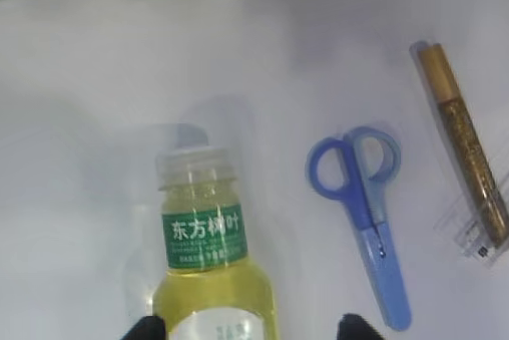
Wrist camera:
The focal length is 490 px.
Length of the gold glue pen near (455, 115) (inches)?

4.7

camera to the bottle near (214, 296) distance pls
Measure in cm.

22.6

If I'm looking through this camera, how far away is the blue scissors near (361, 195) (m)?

0.283

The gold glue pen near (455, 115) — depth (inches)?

11.0

